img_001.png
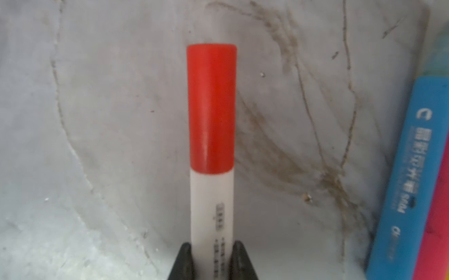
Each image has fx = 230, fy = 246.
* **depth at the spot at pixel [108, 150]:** 0.100 m
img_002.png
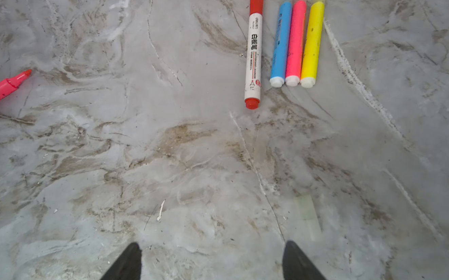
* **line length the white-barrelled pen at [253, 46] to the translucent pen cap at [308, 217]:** 0.174 m
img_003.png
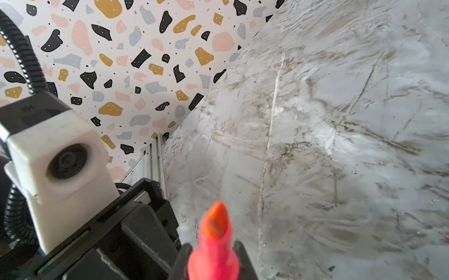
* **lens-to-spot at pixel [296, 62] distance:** 0.398 m
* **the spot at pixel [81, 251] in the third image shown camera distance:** 0.130 m
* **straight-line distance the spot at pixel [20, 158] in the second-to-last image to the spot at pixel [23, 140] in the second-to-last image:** 0.019 m
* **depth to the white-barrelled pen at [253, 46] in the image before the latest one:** 0.251 m
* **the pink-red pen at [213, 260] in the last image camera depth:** 0.062 m
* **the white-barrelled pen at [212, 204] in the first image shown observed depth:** 0.075 m
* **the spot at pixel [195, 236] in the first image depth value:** 0.079 m
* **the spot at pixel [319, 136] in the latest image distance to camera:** 0.298 m
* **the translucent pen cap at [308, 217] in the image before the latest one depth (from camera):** 0.220 m
